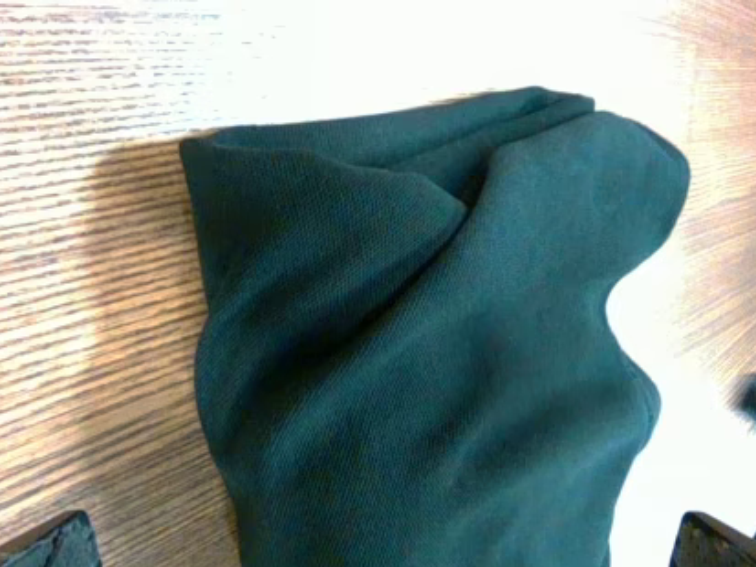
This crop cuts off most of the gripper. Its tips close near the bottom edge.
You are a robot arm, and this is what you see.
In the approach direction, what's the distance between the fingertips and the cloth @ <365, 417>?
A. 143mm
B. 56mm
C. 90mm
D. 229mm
B.

